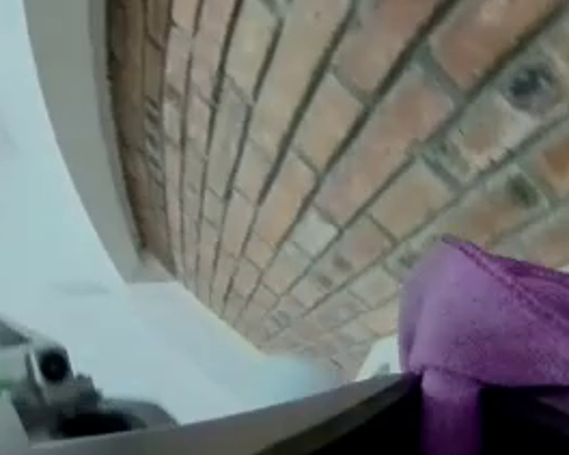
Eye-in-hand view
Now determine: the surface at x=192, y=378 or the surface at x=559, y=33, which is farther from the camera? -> surface at x=192, y=378
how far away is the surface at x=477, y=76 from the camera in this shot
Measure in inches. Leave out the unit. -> 7.7
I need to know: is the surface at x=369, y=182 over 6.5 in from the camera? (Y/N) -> Y
